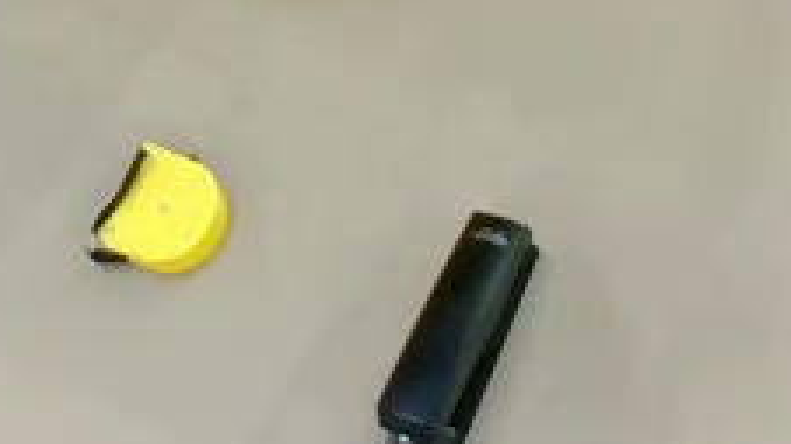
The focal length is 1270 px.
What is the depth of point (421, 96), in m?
0.650
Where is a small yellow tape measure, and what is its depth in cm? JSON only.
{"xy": [166, 218], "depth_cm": 62.3}
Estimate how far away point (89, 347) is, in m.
0.626
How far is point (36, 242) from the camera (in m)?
0.665
